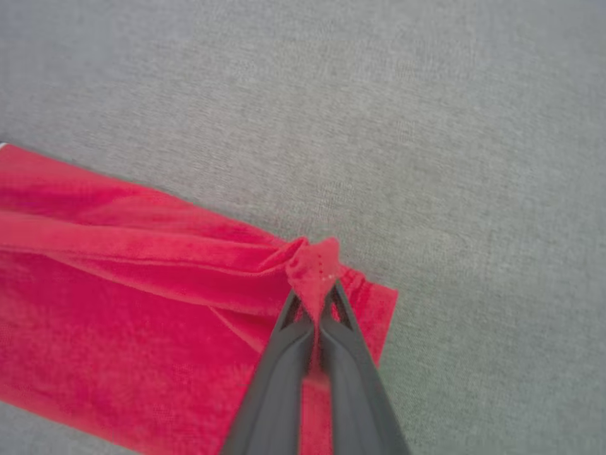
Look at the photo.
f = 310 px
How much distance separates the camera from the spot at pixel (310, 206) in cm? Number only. 17.3
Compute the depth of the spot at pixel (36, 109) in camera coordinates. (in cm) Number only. 19.2
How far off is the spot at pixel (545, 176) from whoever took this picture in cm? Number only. 17.7
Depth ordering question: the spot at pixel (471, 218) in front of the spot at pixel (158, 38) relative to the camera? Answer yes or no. Yes.
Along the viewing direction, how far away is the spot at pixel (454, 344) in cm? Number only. 15.6
